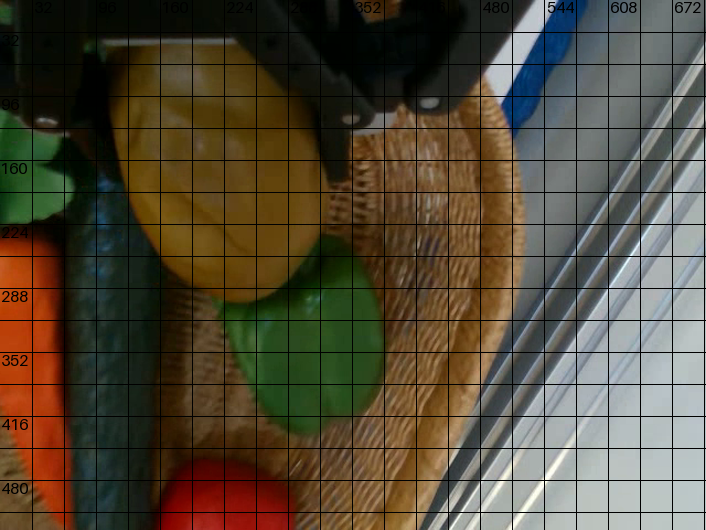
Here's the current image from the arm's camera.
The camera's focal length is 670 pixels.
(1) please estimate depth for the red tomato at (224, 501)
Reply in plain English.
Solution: The red tomato at (224, 501) is at a depth of 0.315 m.
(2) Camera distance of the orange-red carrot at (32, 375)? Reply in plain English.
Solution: From the viewpoint of this photo, the orange-red carrot at (32, 375) is 0.285 m away.
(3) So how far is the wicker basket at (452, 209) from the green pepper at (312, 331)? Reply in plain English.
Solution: Taking depth into account, the wicker basket at (452, 209) and the green pepper at (312, 331) are 0.084 m apart.
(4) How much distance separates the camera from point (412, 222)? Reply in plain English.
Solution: The scene depth at point (412, 222) is 0.315 m.
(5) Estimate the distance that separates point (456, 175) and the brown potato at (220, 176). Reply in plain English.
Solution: The vector from point (456, 175) to the brown potato at (220, 176) has a length of 0.162 m.
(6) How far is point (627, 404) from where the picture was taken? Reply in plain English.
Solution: The z-distance from the camera to point (627, 404) is 0.417 m.
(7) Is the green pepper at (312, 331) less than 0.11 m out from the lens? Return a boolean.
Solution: False
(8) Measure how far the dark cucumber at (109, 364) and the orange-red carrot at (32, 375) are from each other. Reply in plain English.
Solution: As the crow flies, the dark cucumber at (109, 364) to the orange-red carrot at (32, 375) is 0.034 m.
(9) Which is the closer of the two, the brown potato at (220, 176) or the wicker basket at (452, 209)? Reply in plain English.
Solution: Weighing the brown potato at (220, 176) against the wicker basket at (452, 209) for camera distance, the nearer is the brown potato.
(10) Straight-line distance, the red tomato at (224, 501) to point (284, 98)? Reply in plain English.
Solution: The real-world distance between the red tomato at (224, 501) and point (284, 98) is approximately 0.229 m.
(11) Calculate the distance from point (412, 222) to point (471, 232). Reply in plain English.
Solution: Measured point to point, point (412, 222) and point (471, 232) are 0.035 m apart.
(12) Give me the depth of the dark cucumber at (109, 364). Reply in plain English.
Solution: The dark cucumber at (109, 364) lies at roughly 0.282 m from the camera.
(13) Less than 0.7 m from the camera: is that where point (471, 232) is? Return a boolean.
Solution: True
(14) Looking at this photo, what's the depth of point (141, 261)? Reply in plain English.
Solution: The camera sees point (141, 261) at a depth of 0.273 m.
